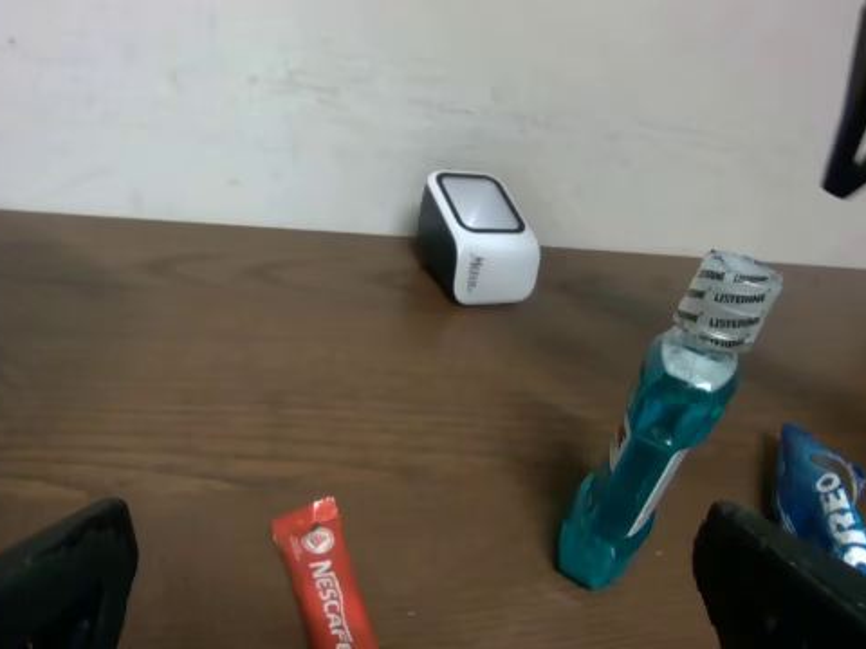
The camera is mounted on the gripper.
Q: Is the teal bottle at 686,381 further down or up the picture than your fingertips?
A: up
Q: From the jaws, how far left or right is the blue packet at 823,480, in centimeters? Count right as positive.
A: +23.8
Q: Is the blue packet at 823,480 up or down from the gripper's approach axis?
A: down
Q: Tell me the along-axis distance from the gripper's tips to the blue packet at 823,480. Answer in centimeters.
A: 19.1
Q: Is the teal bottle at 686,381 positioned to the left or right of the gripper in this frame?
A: right
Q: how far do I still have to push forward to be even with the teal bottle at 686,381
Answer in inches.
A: 5.4
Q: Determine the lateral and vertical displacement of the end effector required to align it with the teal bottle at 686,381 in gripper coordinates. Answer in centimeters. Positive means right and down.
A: (+11.5, +5.5)
